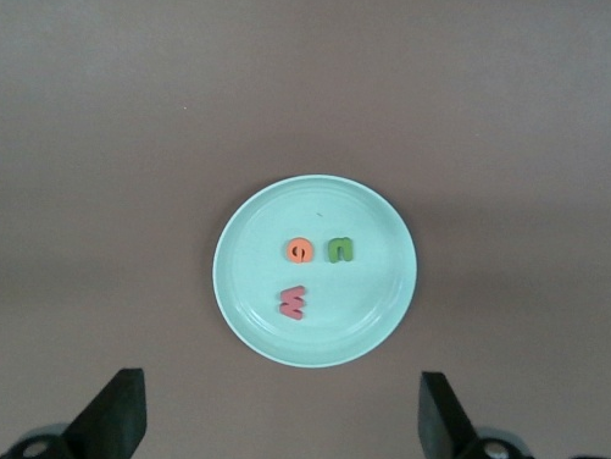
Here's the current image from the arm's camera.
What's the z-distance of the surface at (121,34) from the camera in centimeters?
About 42.2cm
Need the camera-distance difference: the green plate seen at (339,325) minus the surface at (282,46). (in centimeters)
About 6.9cm
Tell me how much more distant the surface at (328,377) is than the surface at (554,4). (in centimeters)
About 9.2cm
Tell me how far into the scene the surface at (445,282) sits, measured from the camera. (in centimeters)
About 49.3cm
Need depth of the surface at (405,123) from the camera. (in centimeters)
About 45.0cm
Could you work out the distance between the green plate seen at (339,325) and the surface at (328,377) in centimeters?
About 6.5cm
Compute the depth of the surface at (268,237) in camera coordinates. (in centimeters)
About 47.0cm
